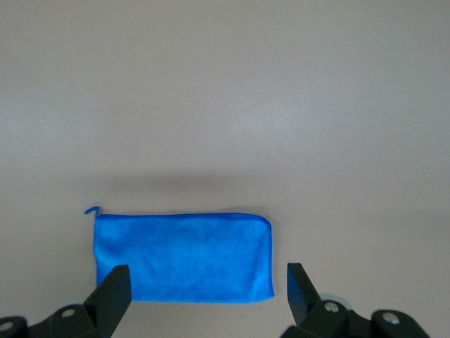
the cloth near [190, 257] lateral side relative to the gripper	left
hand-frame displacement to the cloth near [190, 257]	0.047 m to the left / 0.117 m down / 0.274 m forward
